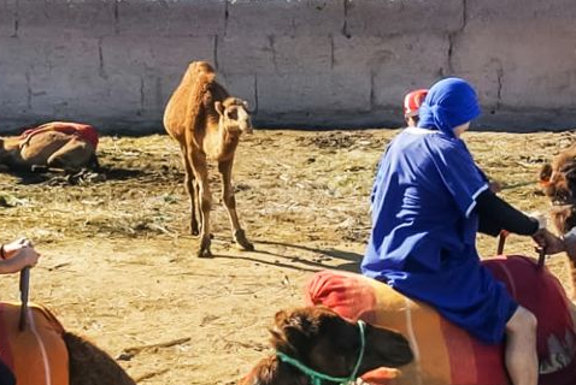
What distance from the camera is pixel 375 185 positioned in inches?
223

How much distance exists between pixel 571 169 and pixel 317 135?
11252 millimetres

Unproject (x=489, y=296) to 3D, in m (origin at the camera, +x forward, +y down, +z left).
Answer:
(5.27, 0.53, -1.02)

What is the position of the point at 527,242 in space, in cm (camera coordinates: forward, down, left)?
(1080, 52, -246)

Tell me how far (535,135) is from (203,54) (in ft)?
19.7

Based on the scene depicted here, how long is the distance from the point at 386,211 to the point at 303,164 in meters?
9.77

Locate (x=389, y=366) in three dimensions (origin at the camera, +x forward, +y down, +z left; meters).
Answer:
(4.90, 0.83, -0.48)

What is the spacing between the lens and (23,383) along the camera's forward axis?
4.05m

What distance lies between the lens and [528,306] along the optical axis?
5.64m

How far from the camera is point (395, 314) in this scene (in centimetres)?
513

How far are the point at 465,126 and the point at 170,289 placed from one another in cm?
424

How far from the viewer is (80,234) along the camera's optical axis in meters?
10.9

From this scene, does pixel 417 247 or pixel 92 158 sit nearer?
pixel 417 247

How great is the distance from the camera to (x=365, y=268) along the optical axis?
558 cm

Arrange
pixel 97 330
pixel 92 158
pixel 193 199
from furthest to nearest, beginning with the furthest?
pixel 92 158, pixel 193 199, pixel 97 330

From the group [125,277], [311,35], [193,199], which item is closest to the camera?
[125,277]

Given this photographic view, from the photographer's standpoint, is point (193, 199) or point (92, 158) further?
point (92, 158)

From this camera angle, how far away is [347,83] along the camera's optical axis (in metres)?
18.8

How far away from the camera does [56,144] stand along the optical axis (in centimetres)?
1442

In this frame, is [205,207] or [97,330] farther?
[205,207]

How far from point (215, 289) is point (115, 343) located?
170cm

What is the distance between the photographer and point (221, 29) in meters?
18.7

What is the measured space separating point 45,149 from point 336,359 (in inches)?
407
